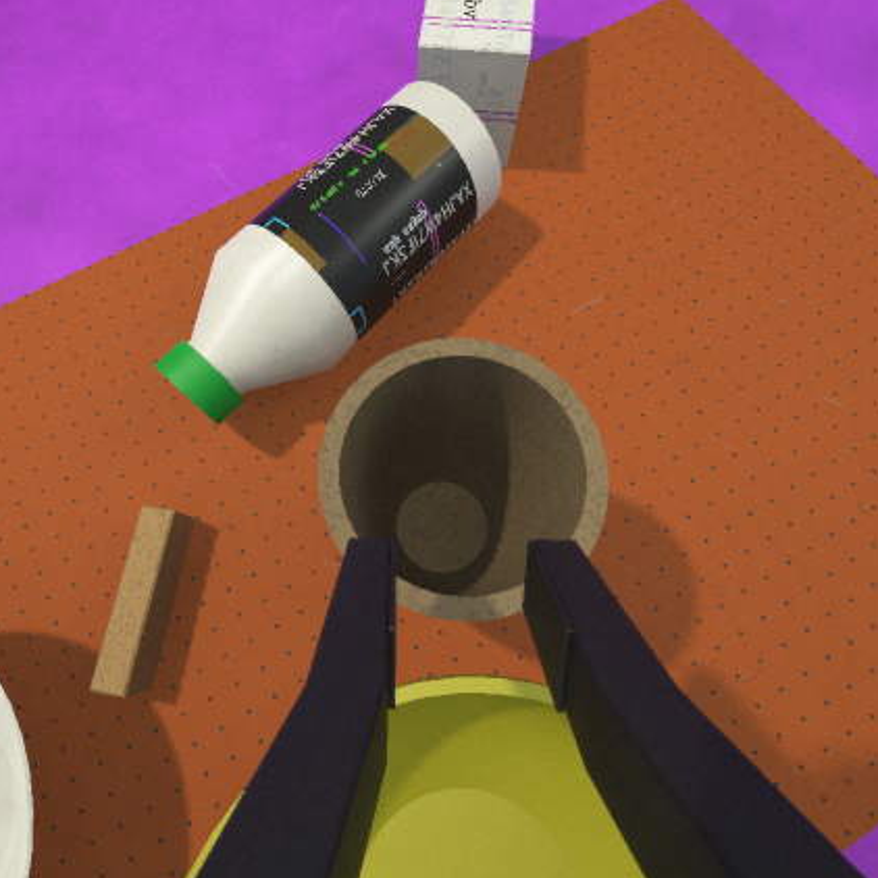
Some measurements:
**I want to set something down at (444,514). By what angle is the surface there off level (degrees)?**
0 degrees

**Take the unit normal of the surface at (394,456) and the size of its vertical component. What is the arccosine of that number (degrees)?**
83 degrees

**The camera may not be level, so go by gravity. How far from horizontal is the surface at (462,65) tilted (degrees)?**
90 degrees

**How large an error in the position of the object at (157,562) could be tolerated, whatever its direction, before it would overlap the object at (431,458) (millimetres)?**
67mm

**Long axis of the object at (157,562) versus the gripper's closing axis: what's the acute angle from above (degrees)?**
83 degrees

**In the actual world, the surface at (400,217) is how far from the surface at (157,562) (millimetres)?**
143mm

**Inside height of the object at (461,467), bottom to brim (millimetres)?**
90mm

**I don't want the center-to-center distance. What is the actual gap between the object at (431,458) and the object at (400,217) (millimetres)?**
41mm

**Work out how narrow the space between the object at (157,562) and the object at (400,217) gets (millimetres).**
32mm

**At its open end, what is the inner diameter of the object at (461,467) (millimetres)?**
52mm

